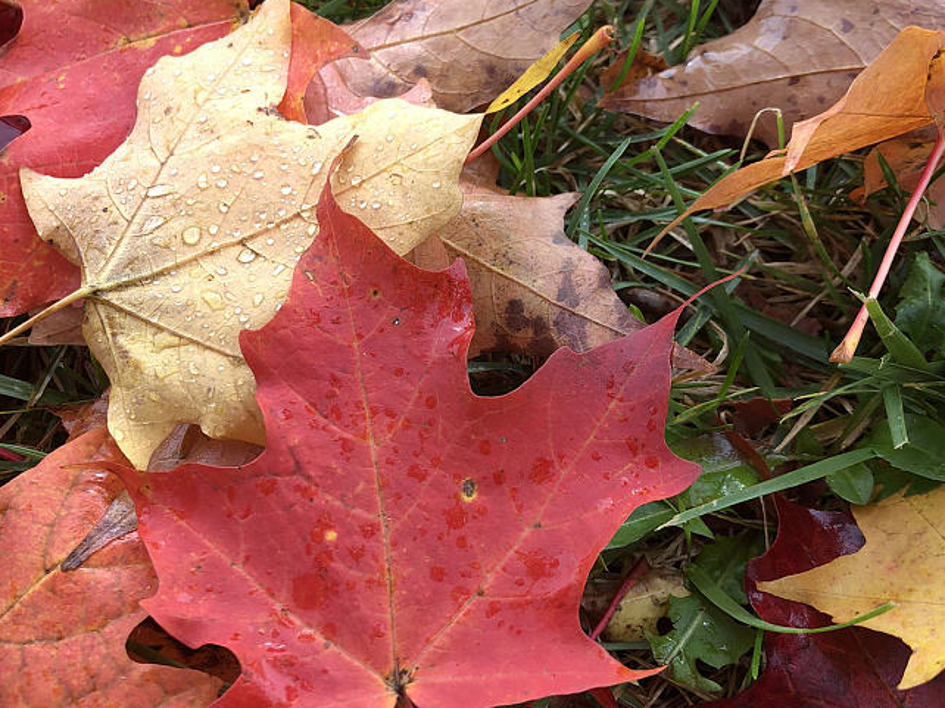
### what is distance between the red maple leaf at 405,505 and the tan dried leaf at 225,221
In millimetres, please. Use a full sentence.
The distance separating the red maple leaf at 405,505 and the tan dried leaf at 225,221 is roughly 67 mm.

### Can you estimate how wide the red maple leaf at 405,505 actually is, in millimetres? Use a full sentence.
The real width of the red maple leaf at 405,505 is roughly 109 mm.

